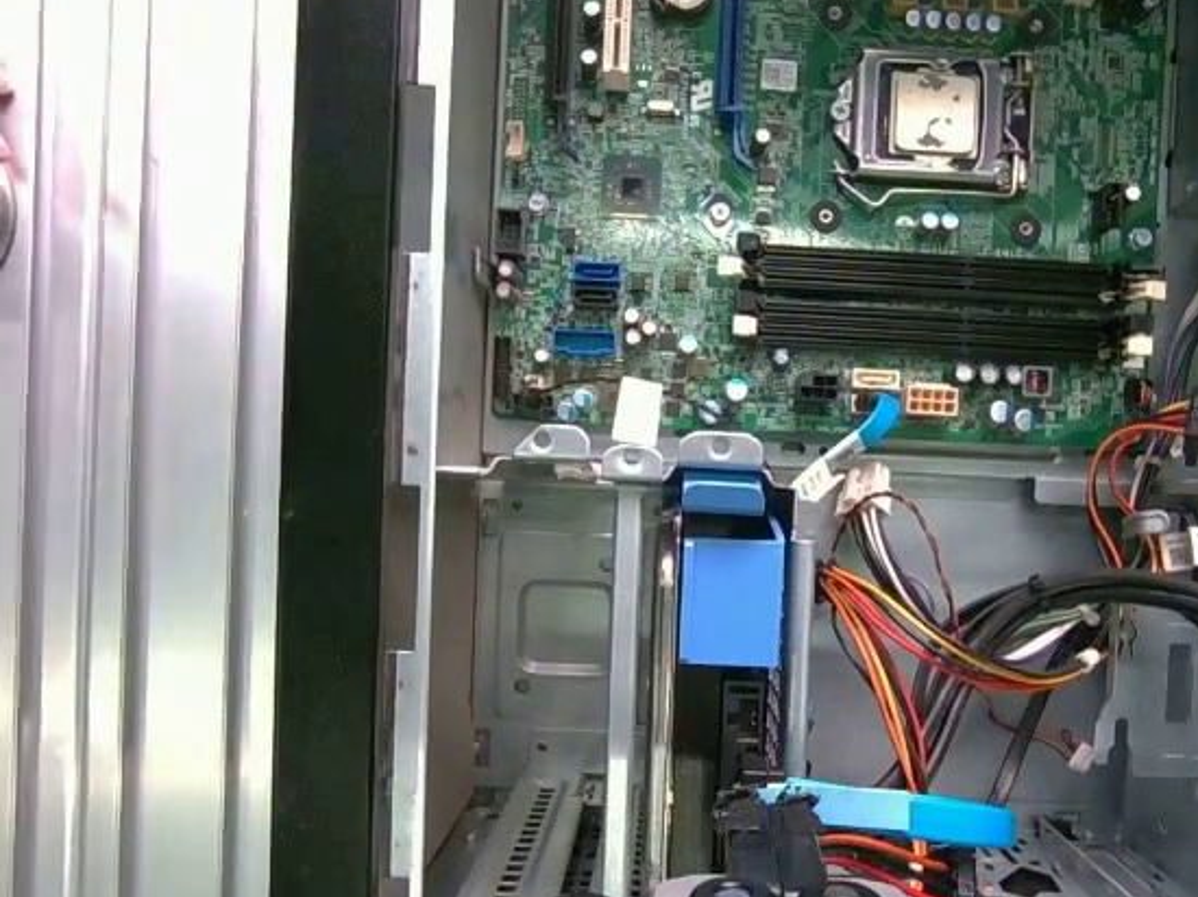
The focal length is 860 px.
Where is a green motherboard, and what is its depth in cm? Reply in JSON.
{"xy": [796, 199], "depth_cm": 31.4}
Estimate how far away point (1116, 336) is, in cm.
30.8
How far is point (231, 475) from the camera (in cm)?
32.5
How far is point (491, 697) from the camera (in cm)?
32.7
